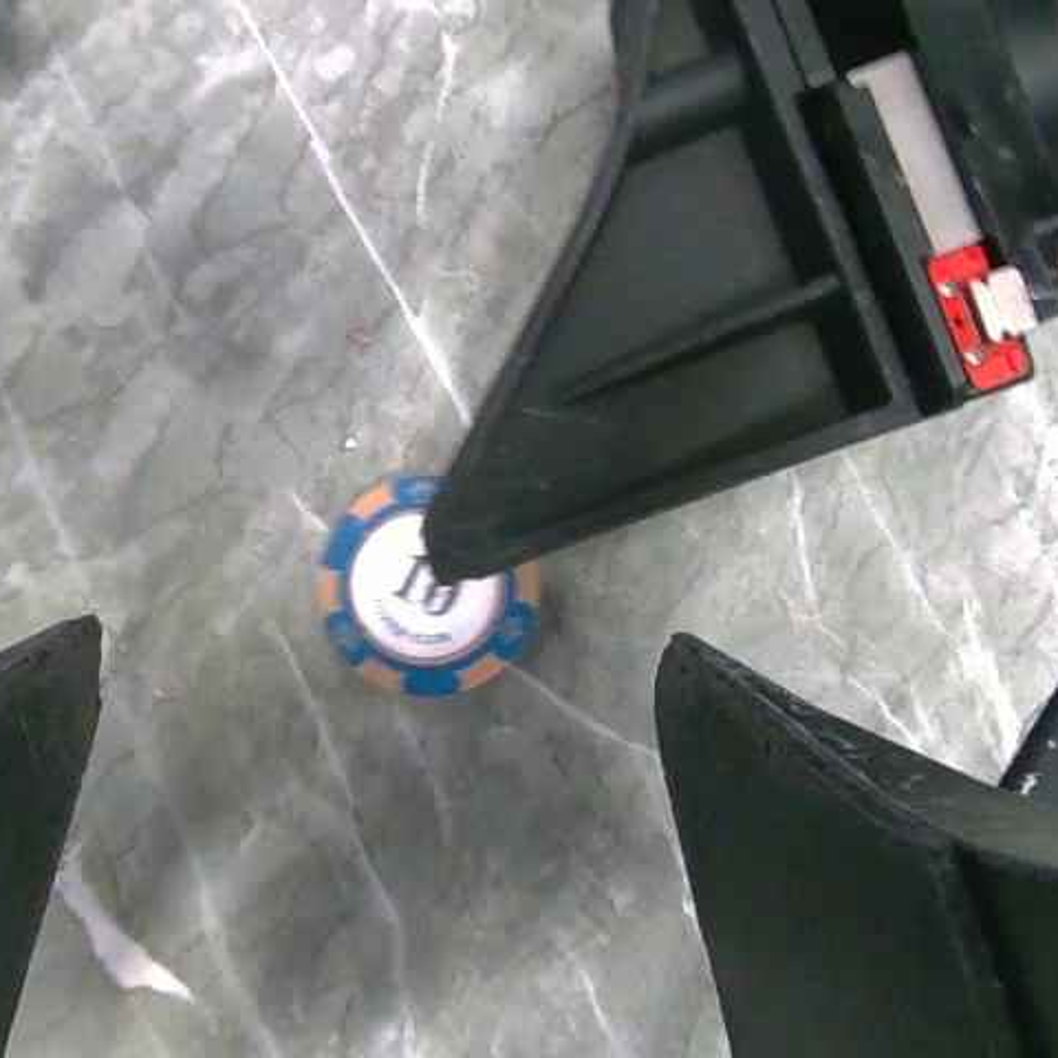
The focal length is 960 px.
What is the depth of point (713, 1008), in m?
0.18
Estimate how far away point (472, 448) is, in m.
0.17
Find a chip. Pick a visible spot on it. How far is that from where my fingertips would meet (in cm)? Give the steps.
Where the fingertips would meet: at (375, 647), depth ≈ 14.9 cm
Chip: at (433, 638), depth ≈ 17.6 cm
Ahead = object depth − fingertip depth = 17.6 − 14.9 = 2.7 cm
Right of the fingertips ≈ 1.0 cm
Down from the fingertips ≈ 0.2 cm
Straight-line distance = √(ahead² + right² + down²) = √(2.7² + 1.0² + 0.2²) = 2.9 cm
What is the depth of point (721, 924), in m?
0.12
